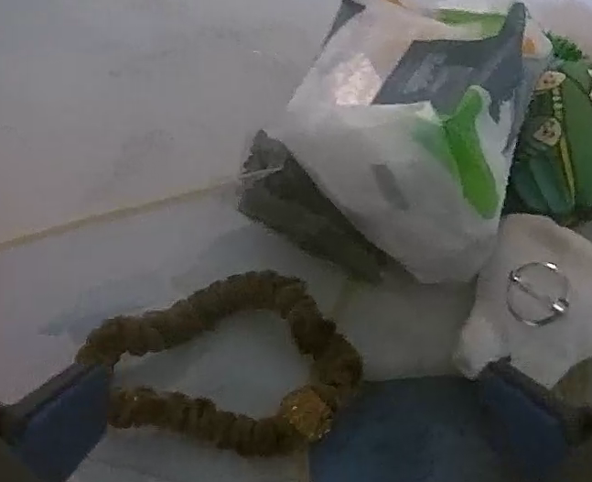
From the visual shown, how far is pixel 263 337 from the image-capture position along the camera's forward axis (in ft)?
0.680

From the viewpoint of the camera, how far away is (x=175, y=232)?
0.763 feet

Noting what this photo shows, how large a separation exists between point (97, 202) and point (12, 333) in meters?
0.058

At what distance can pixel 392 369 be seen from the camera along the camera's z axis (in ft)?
0.657

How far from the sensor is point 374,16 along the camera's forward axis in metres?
0.220

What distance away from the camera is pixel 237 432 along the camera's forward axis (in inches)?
7.19

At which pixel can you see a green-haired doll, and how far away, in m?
[587,145], 0.200 m

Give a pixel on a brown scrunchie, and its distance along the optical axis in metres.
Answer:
[221,366], 0.202 metres

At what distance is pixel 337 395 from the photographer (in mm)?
187

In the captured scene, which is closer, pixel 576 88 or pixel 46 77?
pixel 576 88

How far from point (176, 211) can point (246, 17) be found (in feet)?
0.382

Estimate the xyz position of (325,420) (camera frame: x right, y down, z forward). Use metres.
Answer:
(0.008, 0.049, 0.184)

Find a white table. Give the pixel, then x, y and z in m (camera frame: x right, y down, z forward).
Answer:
[38,26], at (-0.127, -0.105, 0.309)

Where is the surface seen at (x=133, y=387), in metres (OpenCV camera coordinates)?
(-0.047, 0.043, 0.193)

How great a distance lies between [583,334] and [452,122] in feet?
0.242

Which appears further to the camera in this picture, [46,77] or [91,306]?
[46,77]

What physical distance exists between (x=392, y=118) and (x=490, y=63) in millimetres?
36

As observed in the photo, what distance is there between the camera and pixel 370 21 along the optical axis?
21.7cm

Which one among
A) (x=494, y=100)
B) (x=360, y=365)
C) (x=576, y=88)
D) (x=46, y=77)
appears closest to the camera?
(x=494, y=100)

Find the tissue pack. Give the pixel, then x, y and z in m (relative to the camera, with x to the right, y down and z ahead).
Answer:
(404,145), at (0.026, -0.023, 0.163)

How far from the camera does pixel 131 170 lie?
251 mm

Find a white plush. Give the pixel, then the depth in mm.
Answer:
[551, 311], 182 mm
